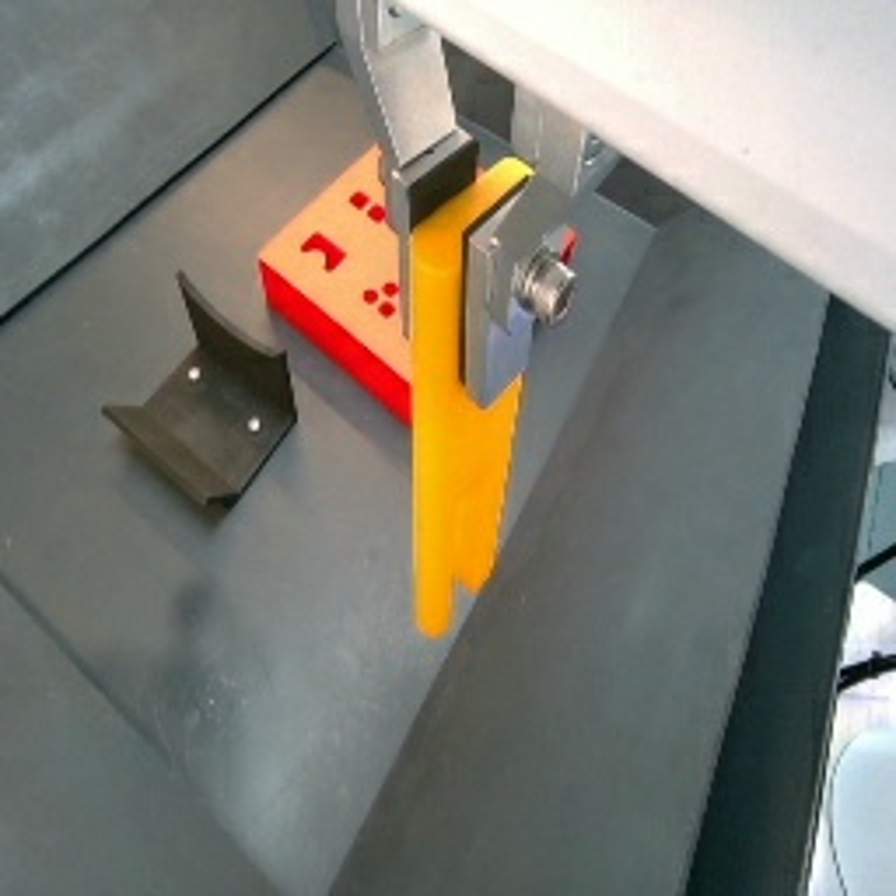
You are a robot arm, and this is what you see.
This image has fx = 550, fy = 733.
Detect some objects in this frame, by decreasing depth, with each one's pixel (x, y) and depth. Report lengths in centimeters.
red block: [334, 274]; 51.9 cm
black curved bracket: [229, 404]; 50.1 cm

